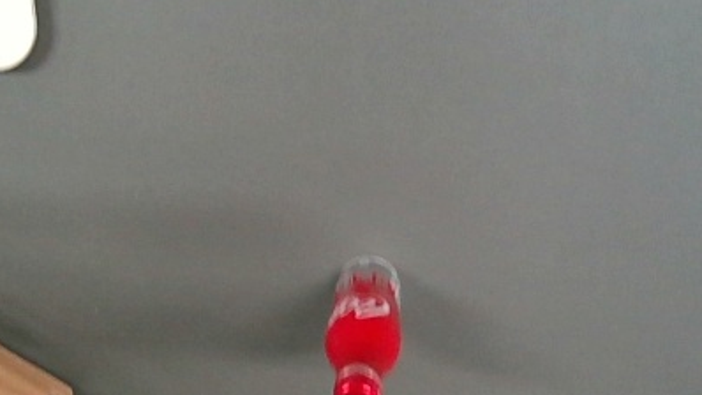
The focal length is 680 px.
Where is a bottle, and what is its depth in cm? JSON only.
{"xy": [362, 330], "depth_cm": 43.9}
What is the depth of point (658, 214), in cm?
52.9
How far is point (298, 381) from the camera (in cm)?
59.9
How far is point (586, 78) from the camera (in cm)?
49.5
